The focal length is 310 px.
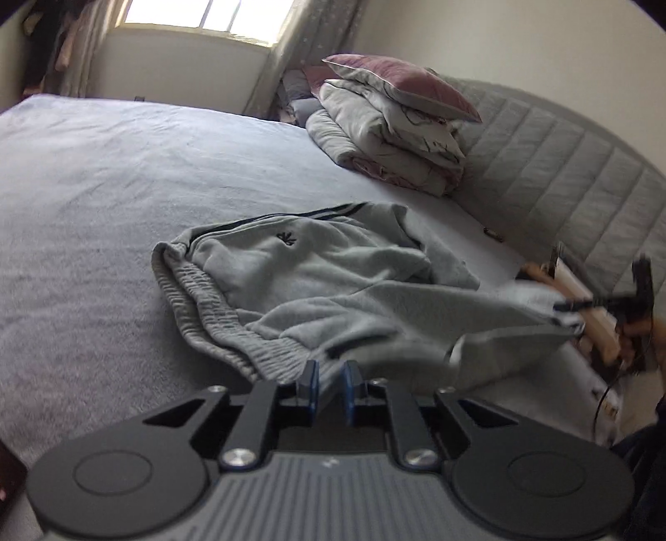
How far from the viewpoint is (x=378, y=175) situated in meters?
1.025

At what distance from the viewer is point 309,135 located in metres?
1.300

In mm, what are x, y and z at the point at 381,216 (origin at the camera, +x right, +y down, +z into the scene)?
(100, -146, 581)

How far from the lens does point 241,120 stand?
1.176m

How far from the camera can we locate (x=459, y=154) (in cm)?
102.5

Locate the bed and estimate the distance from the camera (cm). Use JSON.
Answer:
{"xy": [91, 199], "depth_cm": 34.8}

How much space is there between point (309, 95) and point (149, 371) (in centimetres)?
224.6

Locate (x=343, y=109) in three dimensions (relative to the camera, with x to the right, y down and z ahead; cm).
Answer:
(5.1, -70.8, 105.7)

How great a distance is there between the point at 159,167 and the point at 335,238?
387 mm

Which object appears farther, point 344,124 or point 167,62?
point 167,62

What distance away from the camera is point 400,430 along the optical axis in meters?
0.072

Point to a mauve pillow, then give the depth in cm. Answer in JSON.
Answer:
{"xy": [399, 83], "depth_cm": 78.6}

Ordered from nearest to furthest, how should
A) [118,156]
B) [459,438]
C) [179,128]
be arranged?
[459,438] → [118,156] → [179,128]

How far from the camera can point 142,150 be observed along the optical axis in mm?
564

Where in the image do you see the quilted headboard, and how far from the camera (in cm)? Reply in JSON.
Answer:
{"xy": [553, 174], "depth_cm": 86.9}

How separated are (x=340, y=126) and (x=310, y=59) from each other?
4.849ft

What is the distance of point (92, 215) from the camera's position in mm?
321

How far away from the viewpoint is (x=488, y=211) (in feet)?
3.562

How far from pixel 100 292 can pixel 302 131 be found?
4.445 feet

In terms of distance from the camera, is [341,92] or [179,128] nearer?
[179,128]
